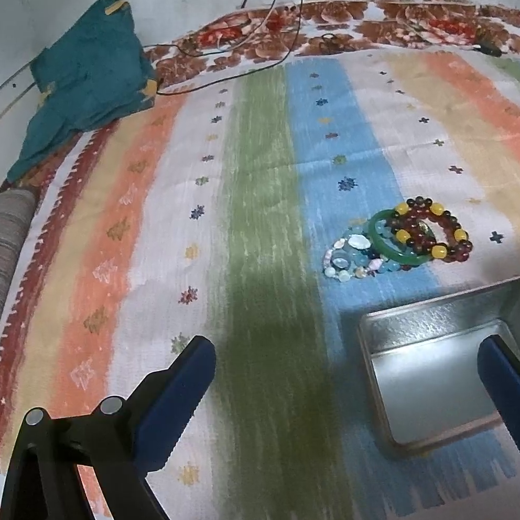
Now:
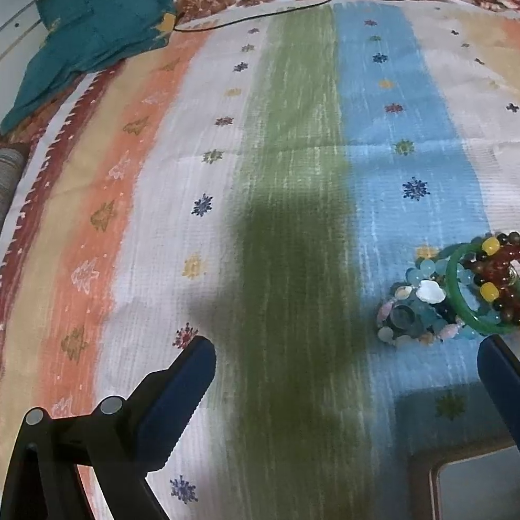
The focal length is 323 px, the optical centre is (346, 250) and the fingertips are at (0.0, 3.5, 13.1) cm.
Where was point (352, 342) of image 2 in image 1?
[307, 280]
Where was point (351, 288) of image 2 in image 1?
[304, 248]
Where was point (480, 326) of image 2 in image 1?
[399, 259]
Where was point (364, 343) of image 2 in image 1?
[315, 280]
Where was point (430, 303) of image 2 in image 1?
[360, 248]
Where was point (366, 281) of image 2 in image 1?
[314, 243]
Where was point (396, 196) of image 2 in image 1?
[333, 190]
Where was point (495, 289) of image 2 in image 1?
[406, 233]
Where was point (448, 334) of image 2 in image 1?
[374, 265]
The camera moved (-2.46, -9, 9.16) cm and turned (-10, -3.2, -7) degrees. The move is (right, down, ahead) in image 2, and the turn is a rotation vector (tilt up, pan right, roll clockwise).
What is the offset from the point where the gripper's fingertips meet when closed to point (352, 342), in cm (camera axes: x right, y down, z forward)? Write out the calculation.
In image 1: (307, 280)
Lens distortion: small
With the camera's turn undone = (307, 280) rotated by (10, 3.2, 7) degrees = (325, 220)
Disparity in y = 220 − 342 = -122 px
Pixels from centre = 220 − 250 = -30 px
Depth = (focal length × move down − pixels from centre × move ahead) ÷ disparity = (323 × (-9) − (-30) × 9.16) ÷ (-122) = (-2907 − (-274.8)) ÷ (-122) = -2632.2 ÷ (-122) = 21.6 cm
Right of the camera ≈ 0.4 cm
Down from the camera ≈ 6.4 cm
From the fingertips = (right, down, depth) − fingertips = (0.4, 6.4, 21.6) − (0.0, 3.5, 13.1) = (0.4, 2.9, 8.5) cm
Would the fingertips close on that exact spot? no
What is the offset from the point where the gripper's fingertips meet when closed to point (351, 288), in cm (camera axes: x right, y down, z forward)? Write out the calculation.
In image 1: (304, 248)
Lens distortion: small
With the camera's turn undone = (304, 248) rotated by (10, 3.2, 7) degrees = (326, 187)
Disparity in y = 187 − 288 = -101 px
Pixels from centre = 187 − 250 = -63 px
Depth = (focal length × move down − pixels from centre × move ahead) ÷ disparity = (323 × (-9) − (-63) × 9.16) ÷ (-101) = (-2907 − (-577.08)) ÷ (-101) = -2329.92 ÷ (-101) = 23.1 cm
Right of the camera = (x − centre x) × depth ÷ focal length = (351 − 346) × 23.1 ÷ 323 = 0.4 cm
Down from the camera = (y − centre y) × depth ÷ focal length = (288 − 250) × 23.1 ÷ 323 = 2.7 cm
From the fingertips = (right, down, depth) − fingertips = (0.4, 2.7, 23.1) − (0.0, 3.5, 13.1) = (0.4, -0.8, 10.0) cm
Would the fingertips close on that exact spot? no
